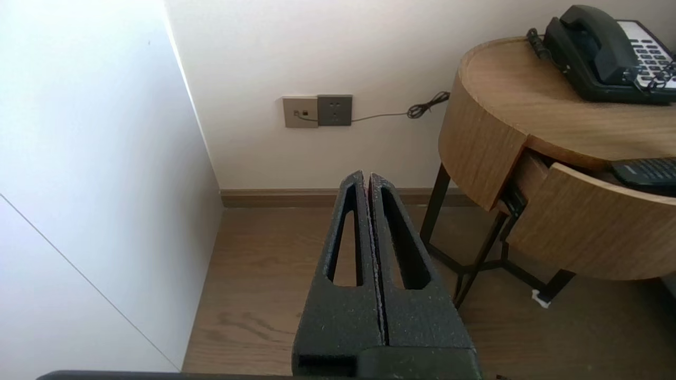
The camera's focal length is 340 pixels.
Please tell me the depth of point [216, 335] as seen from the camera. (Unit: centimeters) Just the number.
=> 88.7
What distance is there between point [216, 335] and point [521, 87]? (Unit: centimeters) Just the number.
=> 88.3
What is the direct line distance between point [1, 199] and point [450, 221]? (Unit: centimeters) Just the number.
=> 105.0
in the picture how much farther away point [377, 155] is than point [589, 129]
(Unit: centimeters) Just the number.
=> 55.5
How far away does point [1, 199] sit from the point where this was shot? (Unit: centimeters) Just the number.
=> 37.5
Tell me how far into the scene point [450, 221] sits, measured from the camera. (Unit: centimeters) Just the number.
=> 112.1
